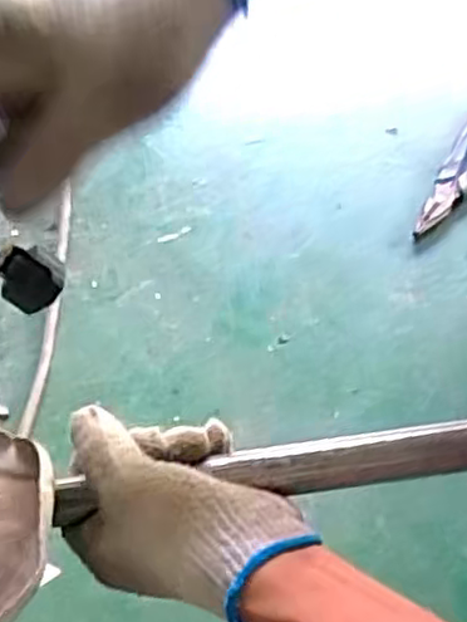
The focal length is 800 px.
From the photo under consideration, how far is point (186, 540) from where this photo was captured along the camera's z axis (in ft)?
1.181

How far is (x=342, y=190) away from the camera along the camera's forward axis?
83.2 centimetres

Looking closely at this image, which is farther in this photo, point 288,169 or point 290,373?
point 288,169

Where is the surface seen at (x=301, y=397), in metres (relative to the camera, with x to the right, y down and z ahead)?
(0.061, 0.078, 0.715)

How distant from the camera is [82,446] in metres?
0.406

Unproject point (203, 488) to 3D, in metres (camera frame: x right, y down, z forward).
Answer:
(-0.014, 0.082, 0.369)

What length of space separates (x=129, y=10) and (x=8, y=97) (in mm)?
59

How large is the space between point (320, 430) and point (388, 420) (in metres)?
0.060

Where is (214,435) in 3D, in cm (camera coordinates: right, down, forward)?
(-1.0, 6.5, 41.5)

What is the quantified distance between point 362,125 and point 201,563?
2.008 feet

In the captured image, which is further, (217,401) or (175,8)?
(217,401)

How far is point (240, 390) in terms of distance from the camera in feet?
2.380

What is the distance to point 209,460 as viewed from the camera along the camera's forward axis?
0.407m

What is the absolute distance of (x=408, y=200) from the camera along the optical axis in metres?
0.810

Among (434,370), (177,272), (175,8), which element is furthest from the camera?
(177,272)

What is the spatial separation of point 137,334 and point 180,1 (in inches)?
17.67

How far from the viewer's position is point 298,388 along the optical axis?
721 mm

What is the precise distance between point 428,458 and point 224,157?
53.0 cm

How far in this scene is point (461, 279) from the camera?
761mm

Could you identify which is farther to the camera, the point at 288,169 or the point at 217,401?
the point at 288,169

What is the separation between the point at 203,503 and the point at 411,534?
0.331 m

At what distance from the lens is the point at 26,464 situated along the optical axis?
0.400m

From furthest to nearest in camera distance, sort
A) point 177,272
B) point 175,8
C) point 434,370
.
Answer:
point 177,272, point 434,370, point 175,8
